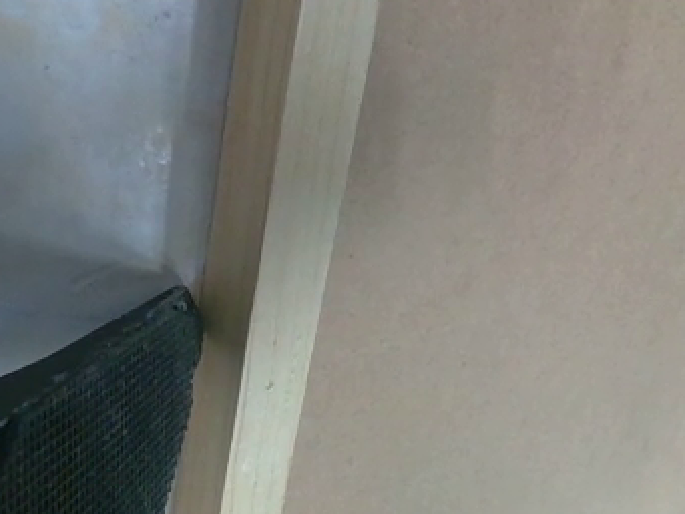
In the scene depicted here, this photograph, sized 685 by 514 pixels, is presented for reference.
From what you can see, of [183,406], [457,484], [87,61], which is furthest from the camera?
[457,484]

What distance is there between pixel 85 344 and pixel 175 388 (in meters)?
0.026

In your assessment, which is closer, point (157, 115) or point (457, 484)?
point (157, 115)

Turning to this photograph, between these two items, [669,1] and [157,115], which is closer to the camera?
[157,115]

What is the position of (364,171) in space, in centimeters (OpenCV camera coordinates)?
(0.4, -1.6, 16.1)

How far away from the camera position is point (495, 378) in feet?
0.731

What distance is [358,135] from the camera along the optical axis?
0.156 metres

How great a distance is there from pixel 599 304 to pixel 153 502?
0.493 ft

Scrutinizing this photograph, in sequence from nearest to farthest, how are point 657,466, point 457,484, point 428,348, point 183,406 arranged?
point 183,406 < point 428,348 < point 457,484 < point 657,466

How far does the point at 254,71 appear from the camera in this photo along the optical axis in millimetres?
136

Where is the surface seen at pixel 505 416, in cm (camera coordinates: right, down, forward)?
(4.5, 4.3, 23.6)

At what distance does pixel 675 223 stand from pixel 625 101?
0.205 feet

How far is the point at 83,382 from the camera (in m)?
0.107

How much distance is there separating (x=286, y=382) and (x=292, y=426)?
0.011 meters

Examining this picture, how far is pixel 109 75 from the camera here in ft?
0.418

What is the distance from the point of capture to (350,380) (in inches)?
7.30

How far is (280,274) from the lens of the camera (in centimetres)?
15.0

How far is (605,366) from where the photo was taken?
10.36 inches

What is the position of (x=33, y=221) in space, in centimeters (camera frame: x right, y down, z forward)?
(-4.4, -0.5, 13.1)

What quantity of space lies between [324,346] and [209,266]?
34mm

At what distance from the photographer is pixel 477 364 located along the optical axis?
0.215m

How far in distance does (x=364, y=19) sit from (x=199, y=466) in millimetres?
87

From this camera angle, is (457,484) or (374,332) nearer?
(374,332)
